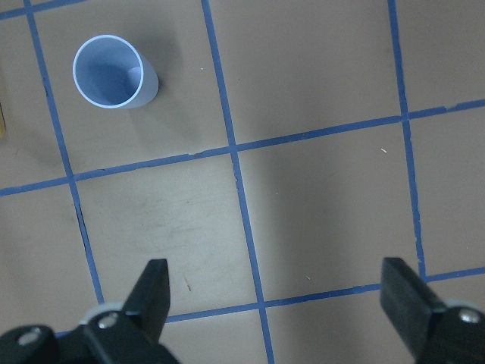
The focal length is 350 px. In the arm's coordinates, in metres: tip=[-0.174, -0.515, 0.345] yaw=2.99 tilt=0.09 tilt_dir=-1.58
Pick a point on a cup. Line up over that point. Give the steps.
Cup: at (114, 76)
Spot straight below the gripper: (265, 179)
Gap right in the picture ≈ -0.201 m
Gap up in the picture ≈ 0.143 m
Picture right, in the arm's axes = (cos(yaw), sin(yaw)) = (cos(2.99), sin(2.99)) = (-0.989, 0.151)
Picture up, in the arm's axes = (-sin(yaw), cos(yaw)) = (-0.151, -0.989)
Move = gap right * picture right + gap up * picture up = -0.201 * (-0.989, 0.151) + 0.143 * (-0.151, -0.989) = (0.177, -0.172) m
New position = tip + move = (-0.174, -0.515) + (0.177, -0.172) = (0.003, -0.687) m
Length of the move = sqrt(0.177^2 + (-0.172)^2) = 0.247 m
Already lined up (within 0.02 m)? 0.247 >= 0.02, so no
